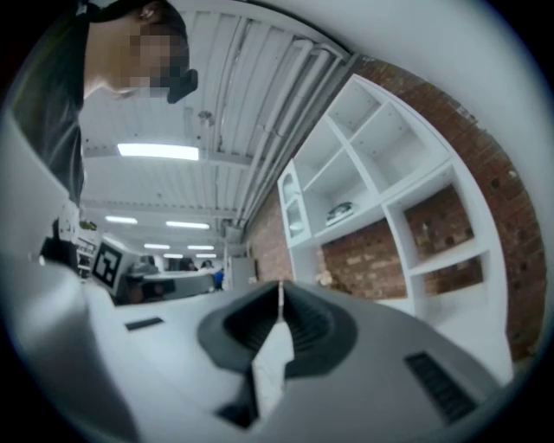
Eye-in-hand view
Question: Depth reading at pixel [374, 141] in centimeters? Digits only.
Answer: 49.6

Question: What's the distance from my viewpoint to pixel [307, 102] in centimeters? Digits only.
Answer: 106.4

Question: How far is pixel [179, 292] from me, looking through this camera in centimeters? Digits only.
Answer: 13.1

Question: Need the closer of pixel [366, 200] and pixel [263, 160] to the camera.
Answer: pixel [366, 200]

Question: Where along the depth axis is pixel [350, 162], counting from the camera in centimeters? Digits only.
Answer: 63.0

